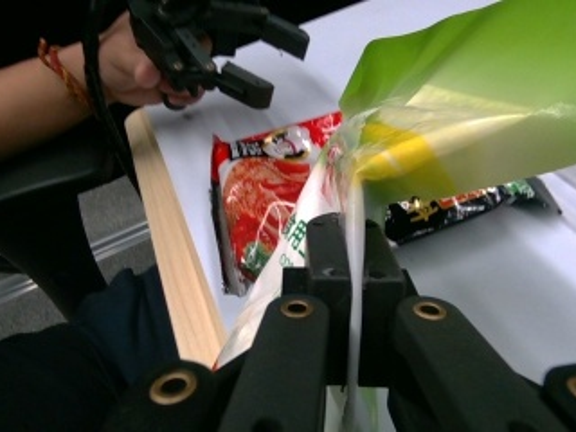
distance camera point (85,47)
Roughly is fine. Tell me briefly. The range from the camera to point (85,47) is 0.34 m.
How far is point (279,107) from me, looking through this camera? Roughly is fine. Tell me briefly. The camera is separated from point (279,107) by 0.40 m.
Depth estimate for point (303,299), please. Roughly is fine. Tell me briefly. From the viewpoint of this photo, point (303,299) is 0.07 m away.
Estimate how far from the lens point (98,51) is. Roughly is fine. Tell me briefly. Along the camera's viewing axis, point (98,51) is 0.34 m out.
